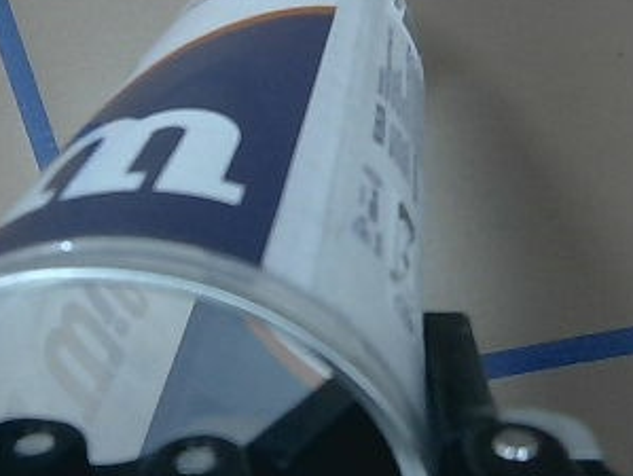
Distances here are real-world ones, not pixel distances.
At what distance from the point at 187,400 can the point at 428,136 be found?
154 millimetres

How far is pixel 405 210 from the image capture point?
0.173 m

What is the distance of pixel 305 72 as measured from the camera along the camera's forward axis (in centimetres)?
18.2

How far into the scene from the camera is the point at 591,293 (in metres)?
0.343

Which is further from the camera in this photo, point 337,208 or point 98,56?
point 98,56

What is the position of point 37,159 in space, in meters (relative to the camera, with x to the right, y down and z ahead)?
(-0.102, -0.029, 0.365)

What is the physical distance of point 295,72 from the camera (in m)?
0.181

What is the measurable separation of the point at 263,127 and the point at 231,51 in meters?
0.033

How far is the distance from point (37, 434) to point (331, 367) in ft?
0.126

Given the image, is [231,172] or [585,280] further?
[585,280]

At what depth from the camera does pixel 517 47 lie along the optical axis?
1.054ft

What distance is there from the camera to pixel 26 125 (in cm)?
36.1

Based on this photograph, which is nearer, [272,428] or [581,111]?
[272,428]

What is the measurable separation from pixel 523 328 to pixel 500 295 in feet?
0.048

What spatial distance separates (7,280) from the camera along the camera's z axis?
130 millimetres

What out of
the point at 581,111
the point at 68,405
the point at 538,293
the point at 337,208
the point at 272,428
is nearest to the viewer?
the point at 272,428

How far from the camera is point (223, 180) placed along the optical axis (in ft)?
0.475

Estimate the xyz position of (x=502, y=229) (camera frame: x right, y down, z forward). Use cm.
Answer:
(6.4, -0.3, 34.1)

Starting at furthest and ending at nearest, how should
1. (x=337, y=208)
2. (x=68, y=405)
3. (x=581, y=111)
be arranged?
(x=581, y=111)
(x=68, y=405)
(x=337, y=208)

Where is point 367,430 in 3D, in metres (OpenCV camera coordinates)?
(0.007, 0.025, 0.133)

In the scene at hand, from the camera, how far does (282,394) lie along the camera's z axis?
0.195 m

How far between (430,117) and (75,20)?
130 millimetres
